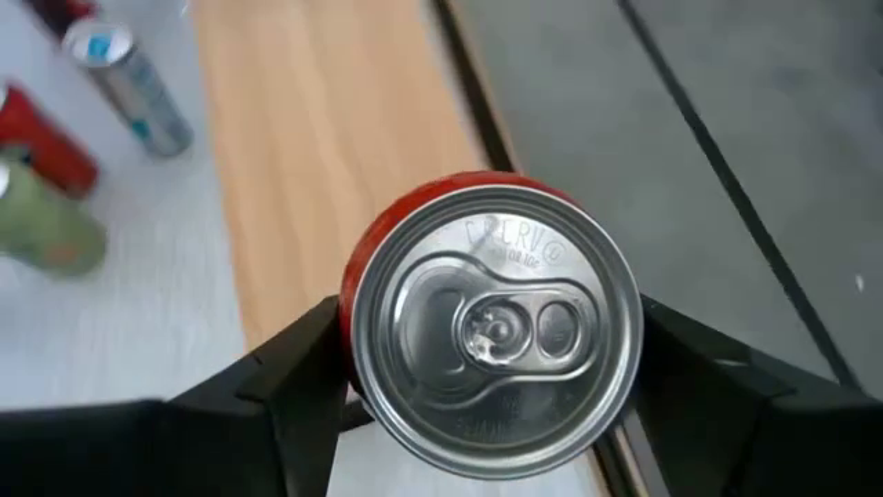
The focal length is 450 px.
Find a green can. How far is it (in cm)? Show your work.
Location: (53, 236)
Endpoints: (14, 257), (60, 195)
Size in pixels = sqrt((60 - 14)^2 + (257 - 195)^2) = 77 px
Physical size ≈ 6.4 cm
Depth = focal length * physical size / size in pixels = 450 * 6.4 / 77 = 37.4 cm
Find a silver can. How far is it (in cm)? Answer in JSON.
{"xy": [100, 46], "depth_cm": 36.7}
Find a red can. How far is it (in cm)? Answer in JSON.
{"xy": [35, 140], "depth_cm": 38.3}
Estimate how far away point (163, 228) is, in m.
0.46
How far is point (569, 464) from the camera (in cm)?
43.2
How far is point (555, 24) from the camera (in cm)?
186.4
